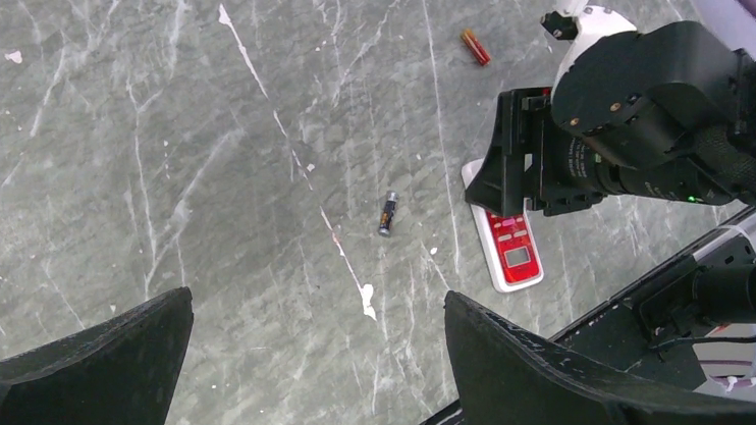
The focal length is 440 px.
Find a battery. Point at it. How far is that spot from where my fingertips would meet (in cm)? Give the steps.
Where the fingertips would meet: pixel (316, 299), depth ~ 14.9 cm
Battery: pixel (387, 216), depth ~ 41.2 cm
Forward = object depth - fingertip depth = 41.2 - 14.9 = 26.3 cm
Right of the fingertips ~ 5.6 cm
Down from the fingertips ~ -4.6 cm
Straight-line distance = sqrt(forward**2 + right**2 + down**2) = sqrt(26.3**2 + 5.6**2 + (-4.6)**2) = 27.3 cm
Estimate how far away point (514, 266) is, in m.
0.430
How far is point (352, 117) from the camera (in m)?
0.427
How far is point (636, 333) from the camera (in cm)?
47.2
